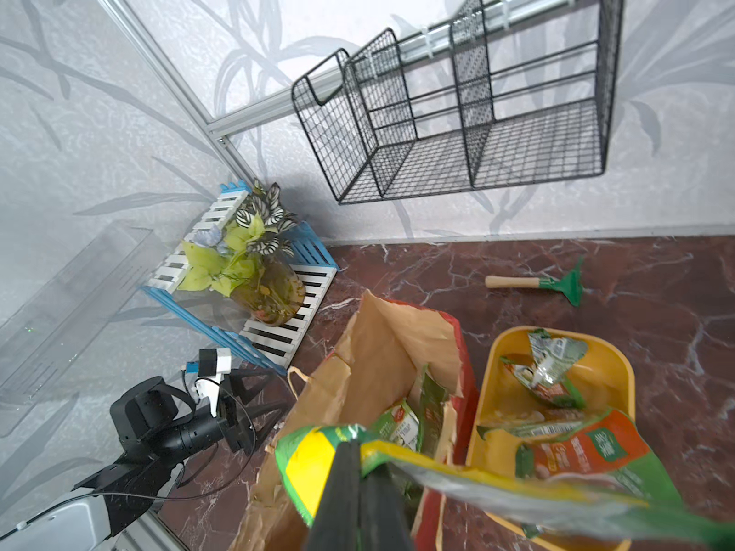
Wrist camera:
Of the spot at (685, 62) and the spot at (83, 458), the one sitting further away is the spot at (83, 458).
The spot at (226, 122) appears at a camera distance of 68.4 cm.
A straight line from the spot at (303, 438) to the spot at (83, 458) would be 78.1 cm long.
Depth comparison of the spot at (303, 438) and the spot at (594, 282): the farther is the spot at (594, 282).
The image puts the spot at (384, 132) at a depth of 57.0 cm.
The z-distance from the camera to the spot at (290, 62) is 57.0 cm.
